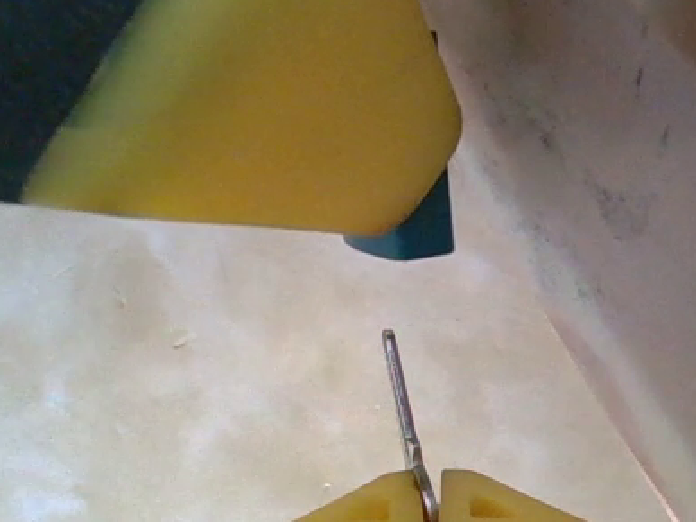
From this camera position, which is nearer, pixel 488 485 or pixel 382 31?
pixel 382 31

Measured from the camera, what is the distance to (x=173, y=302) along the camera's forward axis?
0.15 m

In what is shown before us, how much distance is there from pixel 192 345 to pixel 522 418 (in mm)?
67

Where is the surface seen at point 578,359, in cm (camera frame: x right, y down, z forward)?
(4.2, 1.8, 12.6)

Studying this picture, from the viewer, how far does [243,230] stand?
0.507ft

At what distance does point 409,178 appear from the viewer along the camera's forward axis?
2.74 inches

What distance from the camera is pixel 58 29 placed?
1.75 inches

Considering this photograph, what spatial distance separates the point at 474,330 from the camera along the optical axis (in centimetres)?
13.6

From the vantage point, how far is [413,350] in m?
0.14

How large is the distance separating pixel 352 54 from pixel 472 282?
0.295ft

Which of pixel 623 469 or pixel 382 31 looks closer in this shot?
pixel 382 31

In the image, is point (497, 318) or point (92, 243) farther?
point (92, 243)

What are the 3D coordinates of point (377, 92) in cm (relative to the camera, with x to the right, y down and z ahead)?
(0.3, -1.4, 6.0)

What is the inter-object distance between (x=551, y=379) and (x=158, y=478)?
7.7 cm

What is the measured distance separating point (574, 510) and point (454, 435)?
2.5 centimetres

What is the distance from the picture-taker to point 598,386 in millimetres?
121

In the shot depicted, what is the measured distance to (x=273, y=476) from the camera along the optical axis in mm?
135

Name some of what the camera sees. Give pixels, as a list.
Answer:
- thin grey key (406,409)
